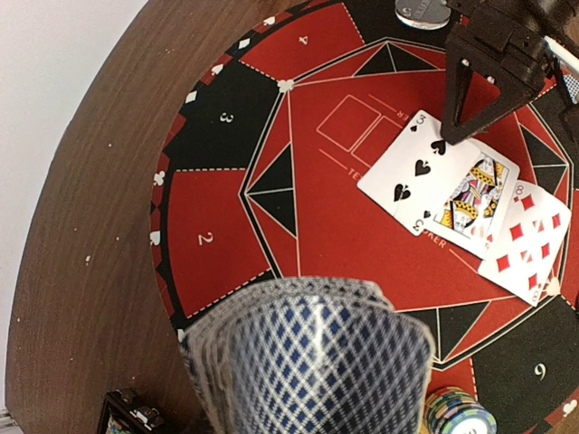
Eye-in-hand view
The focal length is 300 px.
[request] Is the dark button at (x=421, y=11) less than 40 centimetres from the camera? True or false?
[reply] True.
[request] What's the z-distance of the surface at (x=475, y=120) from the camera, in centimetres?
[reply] Approx. 17.9 centimetres.
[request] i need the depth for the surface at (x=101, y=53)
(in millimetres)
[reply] Approx. 359 millimetres.
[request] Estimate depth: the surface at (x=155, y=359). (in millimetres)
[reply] Approx. 244 millimetres.
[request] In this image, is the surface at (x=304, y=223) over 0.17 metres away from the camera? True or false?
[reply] True.
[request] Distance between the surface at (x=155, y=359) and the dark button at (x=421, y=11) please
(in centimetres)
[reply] Approx. 43.5 centimetres.
